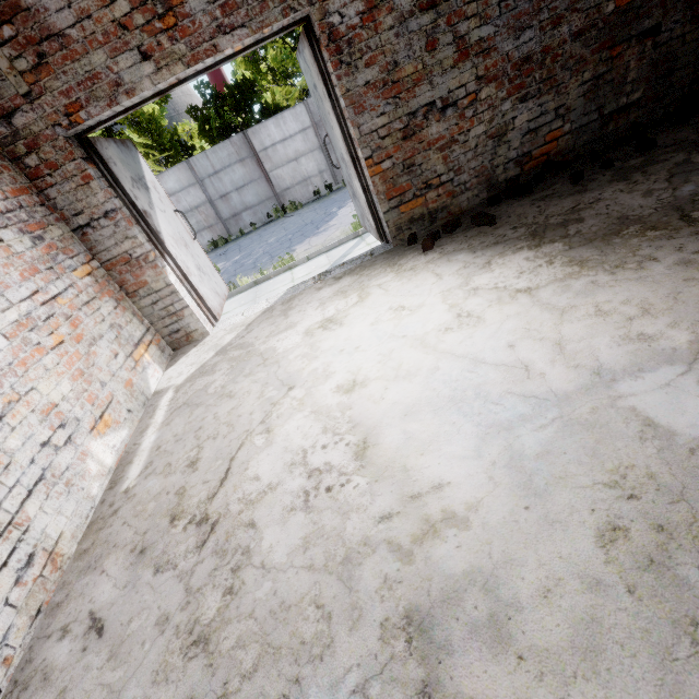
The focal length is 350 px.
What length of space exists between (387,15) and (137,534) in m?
4.40

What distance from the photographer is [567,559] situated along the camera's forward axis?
45.1 inches

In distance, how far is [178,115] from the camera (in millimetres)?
67688

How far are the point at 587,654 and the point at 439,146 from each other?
13.1ft

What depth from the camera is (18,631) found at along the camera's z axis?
170 cm

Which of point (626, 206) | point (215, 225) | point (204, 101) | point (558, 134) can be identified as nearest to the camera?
point (626, 206)

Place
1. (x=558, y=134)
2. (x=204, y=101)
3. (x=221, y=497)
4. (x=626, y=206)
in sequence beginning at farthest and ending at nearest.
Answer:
1. (x=204, y=101)
2. (x=558, y=134)
3. (x=626, y=206)
4. (x=221, y=497)

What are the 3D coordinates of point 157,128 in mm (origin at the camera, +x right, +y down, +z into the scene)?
(-8274, -9547, 15086)

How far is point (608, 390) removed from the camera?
61.6 inches

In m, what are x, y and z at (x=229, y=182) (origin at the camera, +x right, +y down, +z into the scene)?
(-5.56, -7.74, 16.25)

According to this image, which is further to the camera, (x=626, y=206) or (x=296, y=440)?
(x=626, y=206)

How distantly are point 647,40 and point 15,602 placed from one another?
21.7 ft

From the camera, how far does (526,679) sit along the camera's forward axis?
0.97 meters

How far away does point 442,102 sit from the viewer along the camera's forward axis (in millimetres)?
3443

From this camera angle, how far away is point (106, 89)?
2947 millimetres

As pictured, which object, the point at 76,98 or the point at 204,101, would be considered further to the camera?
the point at 204,101

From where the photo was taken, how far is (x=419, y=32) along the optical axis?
314 cm

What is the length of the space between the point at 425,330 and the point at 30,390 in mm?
2679

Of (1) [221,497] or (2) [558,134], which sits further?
(2) [558,134]

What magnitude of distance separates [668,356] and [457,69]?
3249mm

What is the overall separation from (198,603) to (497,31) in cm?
487

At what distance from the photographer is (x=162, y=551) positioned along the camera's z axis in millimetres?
1849

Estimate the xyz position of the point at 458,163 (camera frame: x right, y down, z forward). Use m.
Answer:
(1.17, -2.00, 3.75)
